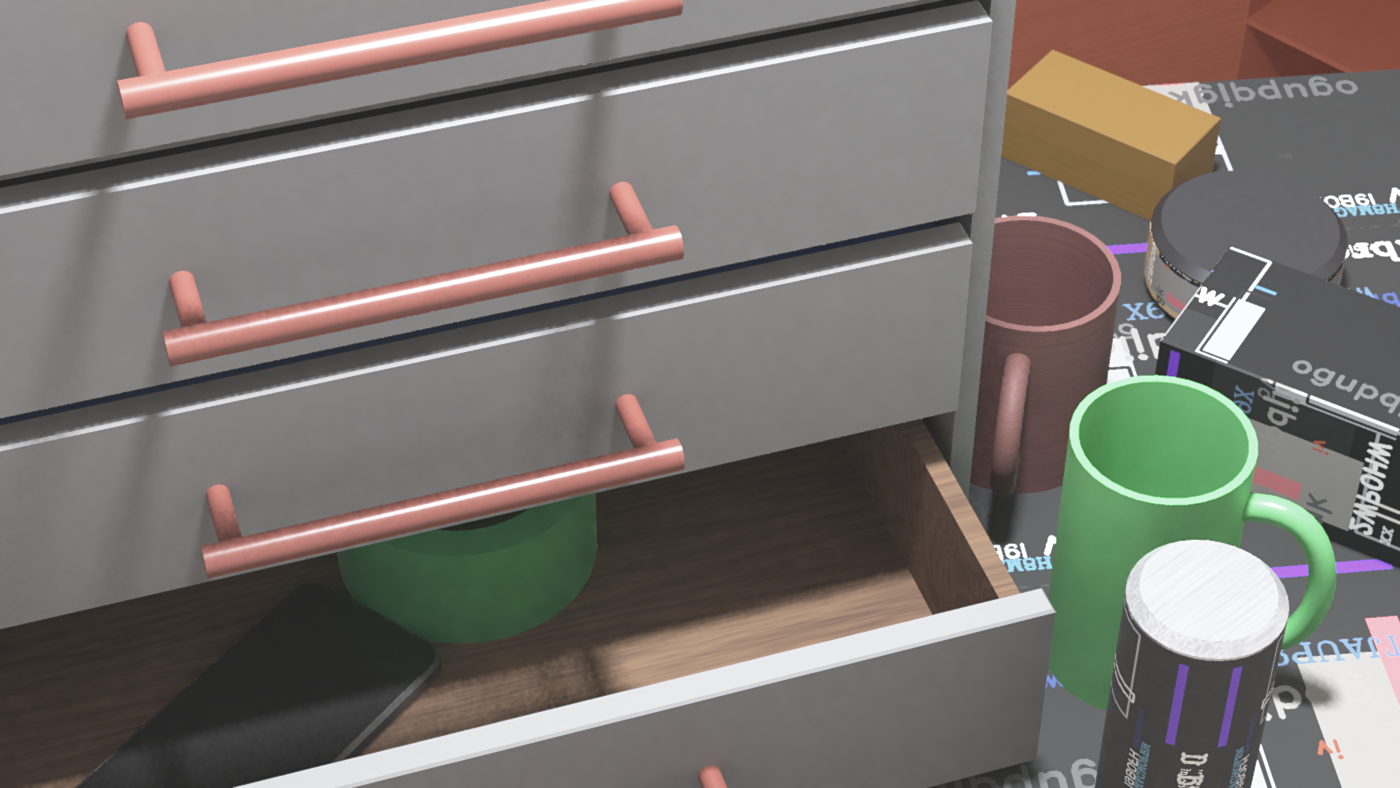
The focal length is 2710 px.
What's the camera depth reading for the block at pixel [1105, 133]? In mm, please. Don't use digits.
one thousand two hundred twenty-five millimetres

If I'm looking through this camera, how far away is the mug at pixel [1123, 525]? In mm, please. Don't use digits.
nine hundred fifty-eight millimetres

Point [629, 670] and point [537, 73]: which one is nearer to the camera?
point [537, 73]

